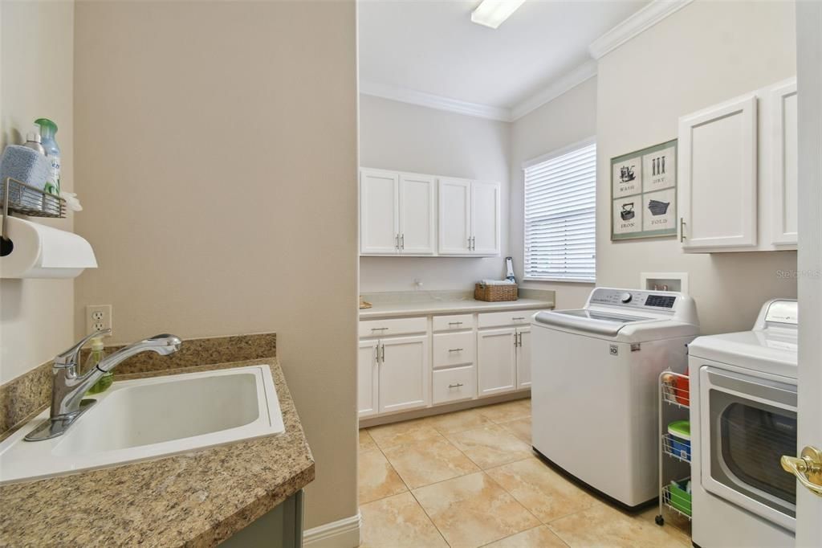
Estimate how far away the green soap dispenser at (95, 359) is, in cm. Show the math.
Edge pixels: (94, 337), (101, 393)
Physical size ≈ 17.2 cm
Apparent size = √((101 − 94)² + (393 − 337)²) = 56 px
Focal length ≈ 360 px
Depth = focal length × physical size / apparent size = 360 × 17.2 / 56 = 110.6 cm
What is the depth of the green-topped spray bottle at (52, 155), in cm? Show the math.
Edge pixels: (44, 118), (57, 195)
Physical size ≈ 20.1 cm
Apparent size = √((57 − 44)² + (195 − 118)²) = 78 px
Depth = focal length × physical size / apparent size = 360 × 20.1 / 78 = 92.8 cm
